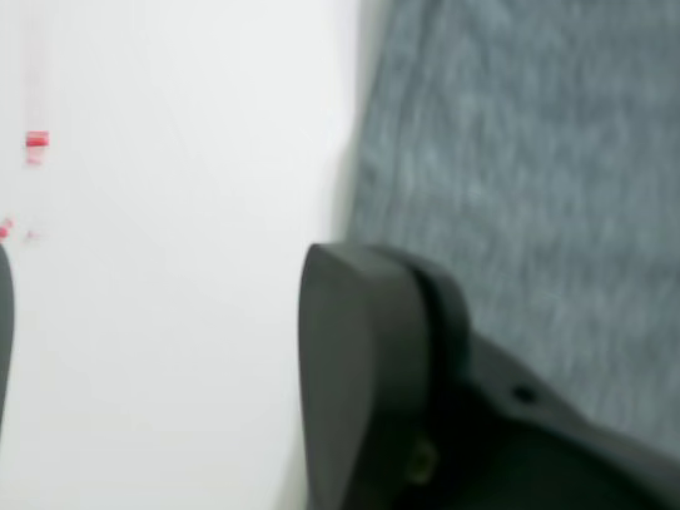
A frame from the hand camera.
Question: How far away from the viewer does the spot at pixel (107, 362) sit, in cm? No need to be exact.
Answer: The camera is 24 cm from the spot at pixel (107, 362).

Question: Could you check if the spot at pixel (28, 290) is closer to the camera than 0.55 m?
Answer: yes

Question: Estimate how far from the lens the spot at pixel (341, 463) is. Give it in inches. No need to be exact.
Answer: Looks like 4 in.

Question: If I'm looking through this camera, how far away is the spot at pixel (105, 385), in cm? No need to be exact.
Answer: It's 24 cm away.

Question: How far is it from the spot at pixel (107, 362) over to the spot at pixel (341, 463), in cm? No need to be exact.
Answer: 17 cm

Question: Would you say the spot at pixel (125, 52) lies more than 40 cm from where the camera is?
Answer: no

